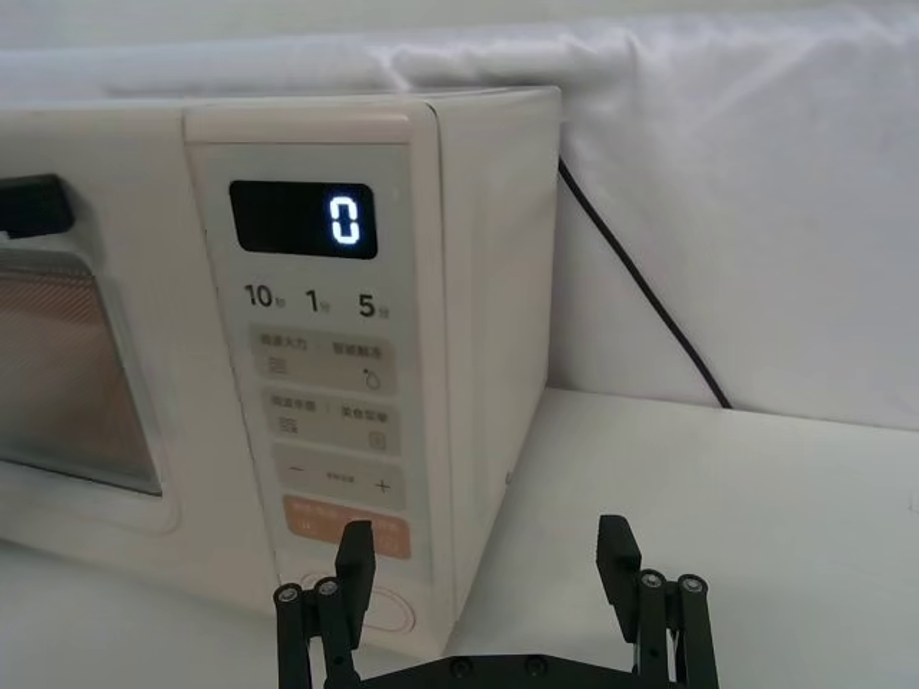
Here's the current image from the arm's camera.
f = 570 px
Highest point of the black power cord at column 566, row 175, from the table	0.190 m
